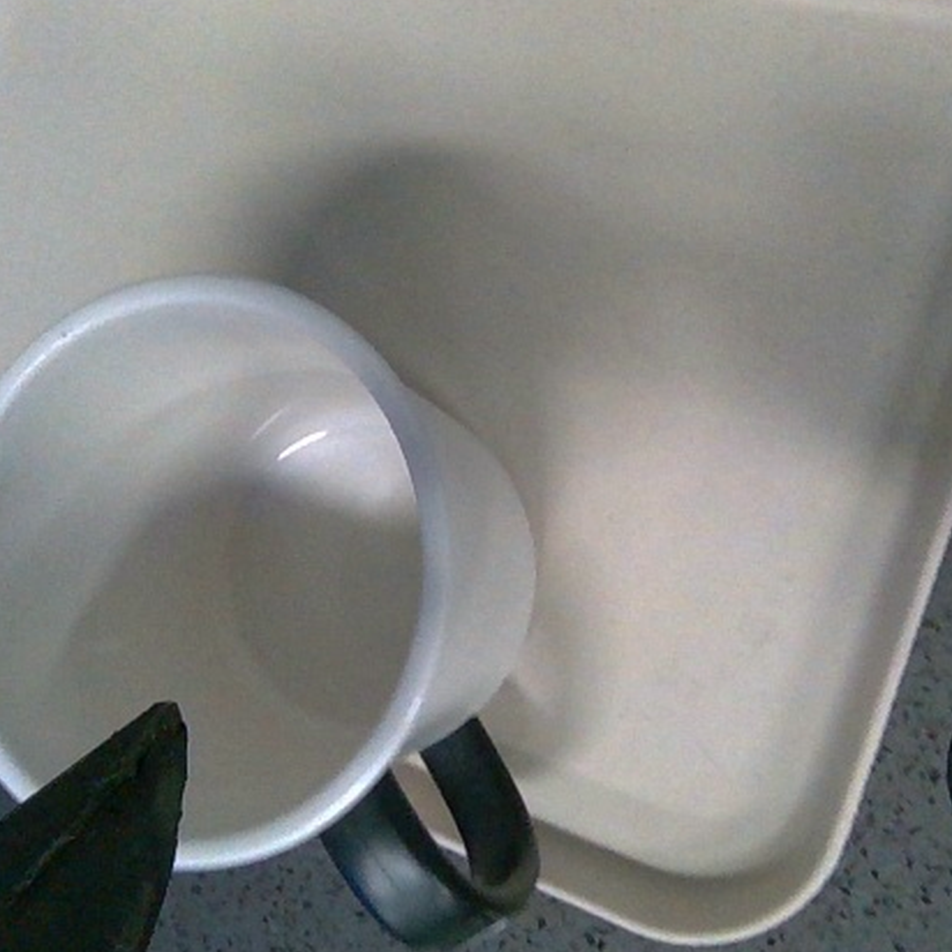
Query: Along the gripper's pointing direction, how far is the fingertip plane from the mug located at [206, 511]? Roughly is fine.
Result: Around 12 cm to go.
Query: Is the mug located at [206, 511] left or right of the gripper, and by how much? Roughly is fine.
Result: Estimate: 8 cm left.
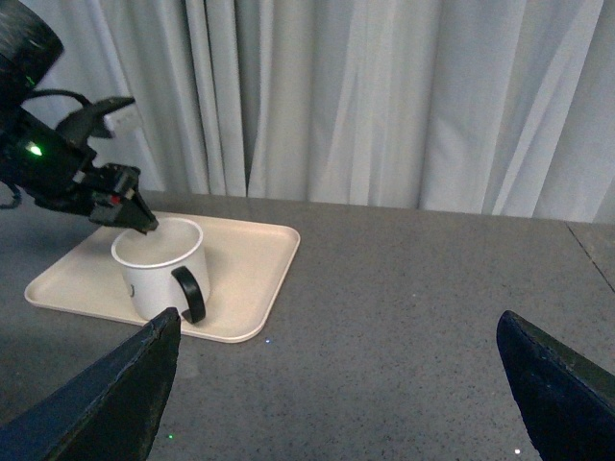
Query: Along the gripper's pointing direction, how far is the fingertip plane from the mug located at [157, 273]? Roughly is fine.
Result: Around 24 cm to go.
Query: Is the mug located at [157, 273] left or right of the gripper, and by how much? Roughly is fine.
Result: Estimate: 16 cm left.
